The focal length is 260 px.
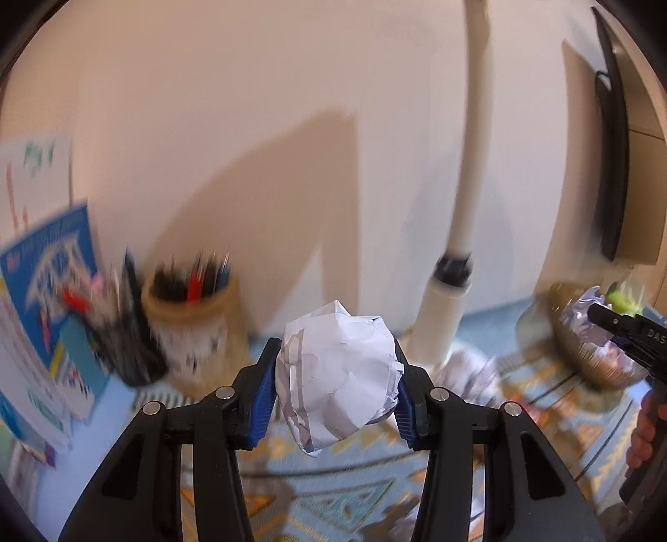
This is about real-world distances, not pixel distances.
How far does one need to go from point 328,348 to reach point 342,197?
0.186m

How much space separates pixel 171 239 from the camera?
0.757 feet

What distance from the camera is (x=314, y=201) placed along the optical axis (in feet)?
0.791

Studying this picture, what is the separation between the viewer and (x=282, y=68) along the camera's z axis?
0.173 meters

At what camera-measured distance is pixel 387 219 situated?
0.260 m

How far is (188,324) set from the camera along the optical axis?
0.174 meters

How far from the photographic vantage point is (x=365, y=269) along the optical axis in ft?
0.932

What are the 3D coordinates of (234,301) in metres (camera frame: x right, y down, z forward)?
(-0.083, 0.021, 0.215)

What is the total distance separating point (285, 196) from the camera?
23.4 centimetres

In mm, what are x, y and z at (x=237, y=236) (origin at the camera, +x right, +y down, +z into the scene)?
(-91, -42, 244)

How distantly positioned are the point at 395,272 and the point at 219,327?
199 millimetres

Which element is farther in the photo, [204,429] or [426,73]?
[426,73]

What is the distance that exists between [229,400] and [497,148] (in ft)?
1.154

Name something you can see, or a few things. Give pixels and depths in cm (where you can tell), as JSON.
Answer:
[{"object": "white crumpled paper ball", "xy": [337, 375], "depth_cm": 8.6}, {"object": "pen holder", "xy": [191, 325], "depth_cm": 17.6}, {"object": "white lamp stand", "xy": [446, 309], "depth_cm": 22.4}, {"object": "bowl", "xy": [592, 359]}]

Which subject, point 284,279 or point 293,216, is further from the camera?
point 284,279

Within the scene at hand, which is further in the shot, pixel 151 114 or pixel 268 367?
pixel 151 114

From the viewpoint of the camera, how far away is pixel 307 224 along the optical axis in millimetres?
251

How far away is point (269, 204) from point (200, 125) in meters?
0.107
